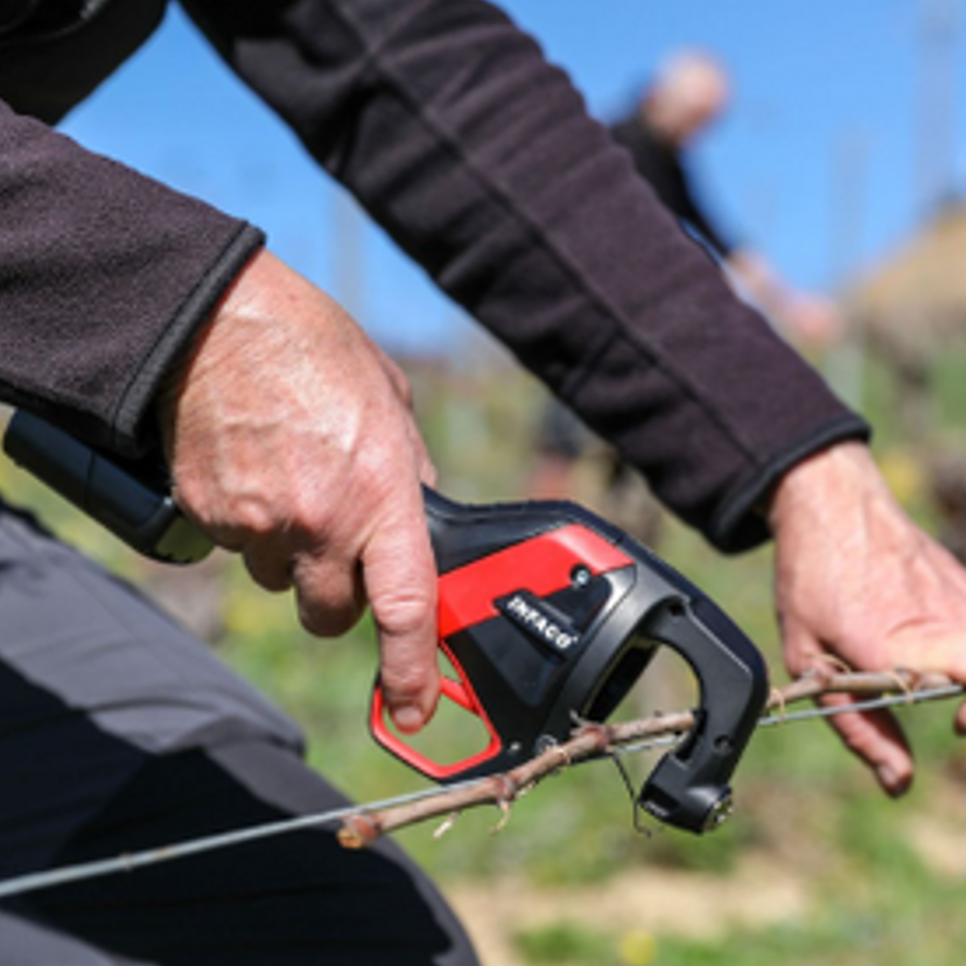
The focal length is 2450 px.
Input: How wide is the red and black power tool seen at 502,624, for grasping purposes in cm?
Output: 10.7 centimetres
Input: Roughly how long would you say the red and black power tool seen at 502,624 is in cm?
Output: 29.3 centimetres
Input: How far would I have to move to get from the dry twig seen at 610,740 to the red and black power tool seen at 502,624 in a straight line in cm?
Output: 5.8 centimetres
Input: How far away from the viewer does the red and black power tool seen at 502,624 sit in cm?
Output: 89.8 centimetres
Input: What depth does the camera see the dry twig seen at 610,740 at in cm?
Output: 89.4 centimetres
